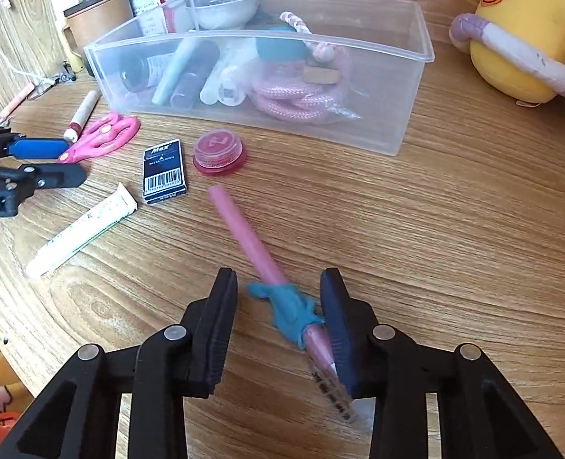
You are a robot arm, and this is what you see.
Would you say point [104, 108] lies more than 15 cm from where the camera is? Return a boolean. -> true
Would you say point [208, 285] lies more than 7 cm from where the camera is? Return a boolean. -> true
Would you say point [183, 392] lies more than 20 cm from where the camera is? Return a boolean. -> false
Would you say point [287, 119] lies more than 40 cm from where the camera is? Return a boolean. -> false
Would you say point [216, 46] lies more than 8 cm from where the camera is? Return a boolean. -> true
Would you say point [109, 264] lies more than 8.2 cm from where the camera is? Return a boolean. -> true
